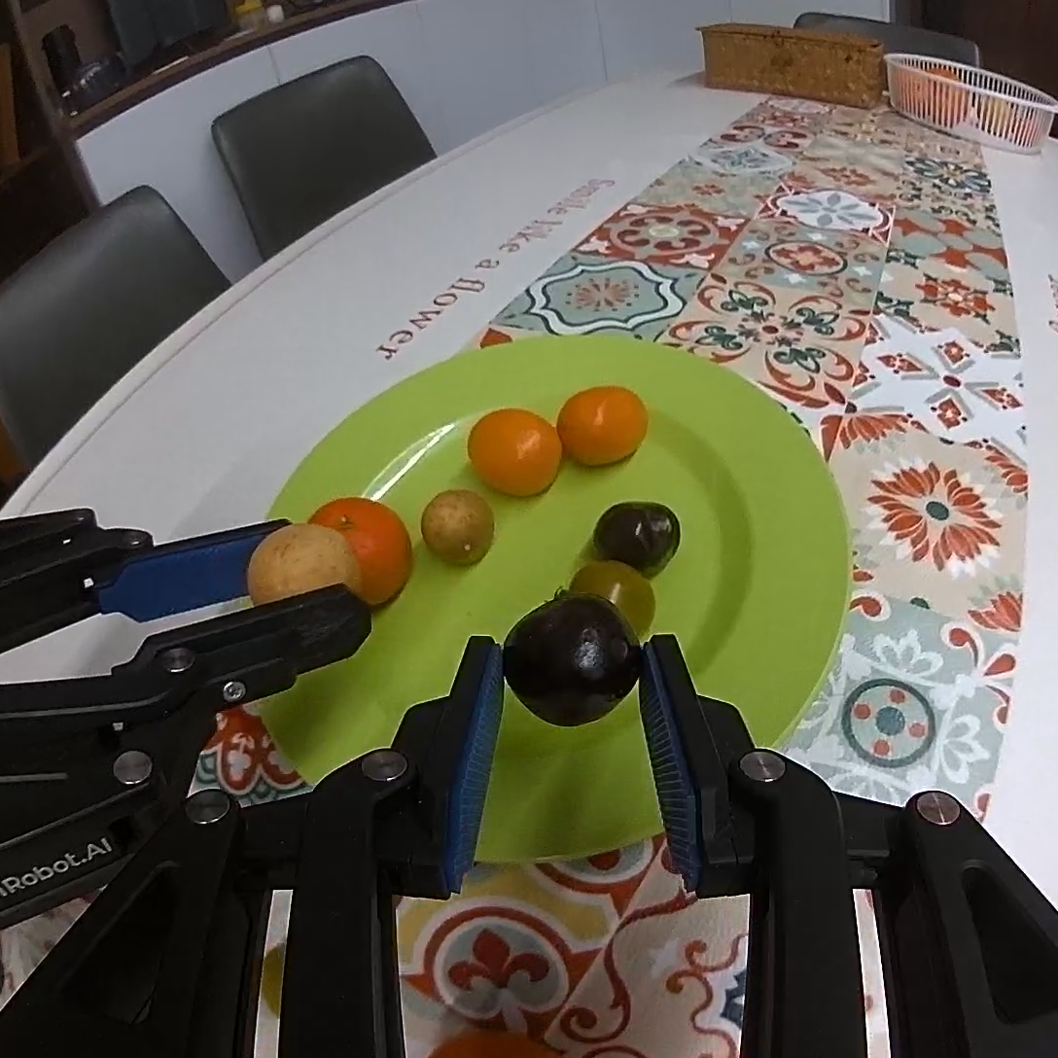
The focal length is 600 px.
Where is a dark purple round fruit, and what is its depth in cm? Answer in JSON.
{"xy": [575, 660], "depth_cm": 11.3}
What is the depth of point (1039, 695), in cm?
14.9
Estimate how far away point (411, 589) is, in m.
0.212
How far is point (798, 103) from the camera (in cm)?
63.4
